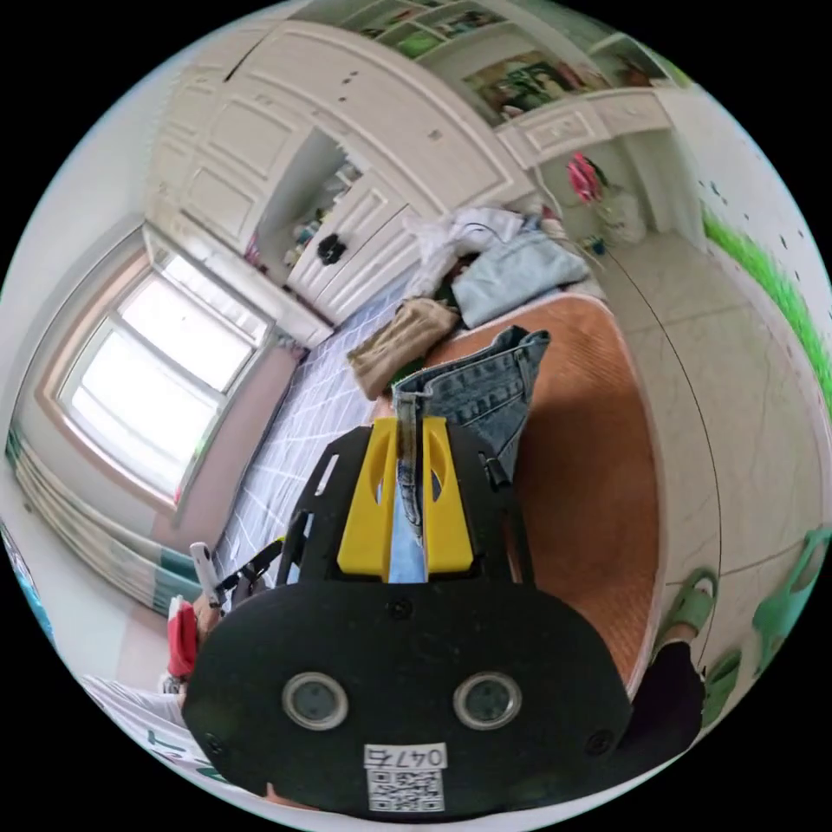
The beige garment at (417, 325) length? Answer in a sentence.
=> Tip to tip, the beige garment at (417, 325) measures about 14 inches.
